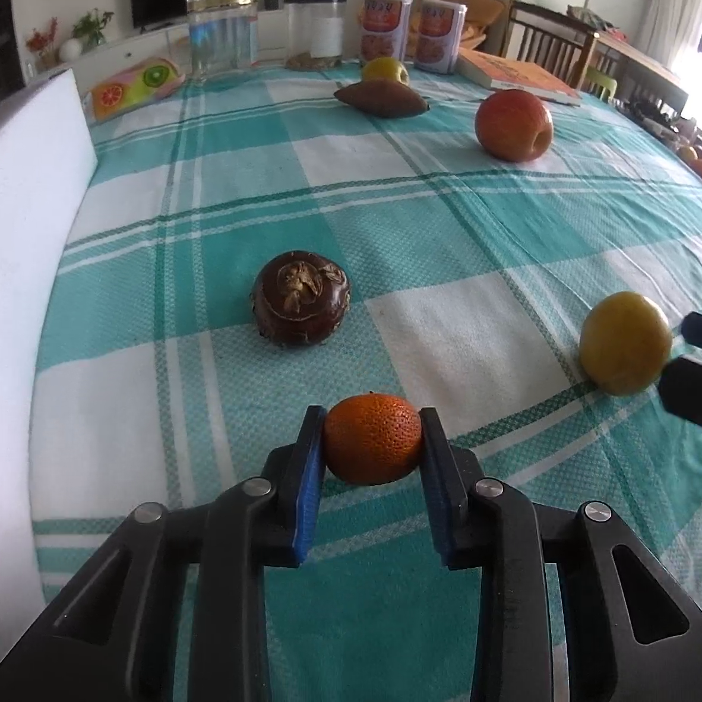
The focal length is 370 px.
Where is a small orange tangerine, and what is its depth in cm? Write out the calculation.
Pixel: (372, 445)
Edges: (322, 438), (423, 438)
Size in pixels = 423 − 322 = 101 px
True size ≈ 2.9 cm
Depth = focal length × true size ÷ size in pixels = 370 × 2.9 ÷ 101 = 10.6 cm
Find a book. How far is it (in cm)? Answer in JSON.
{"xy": [522, 76], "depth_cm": 44.5}
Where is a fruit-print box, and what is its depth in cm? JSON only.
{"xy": [133, 86], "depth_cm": 29.7}
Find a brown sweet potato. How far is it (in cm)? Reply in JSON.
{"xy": [381, 100], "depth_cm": 29.2}
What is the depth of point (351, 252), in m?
0.190
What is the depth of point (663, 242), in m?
0.251
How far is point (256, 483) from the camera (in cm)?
7.7
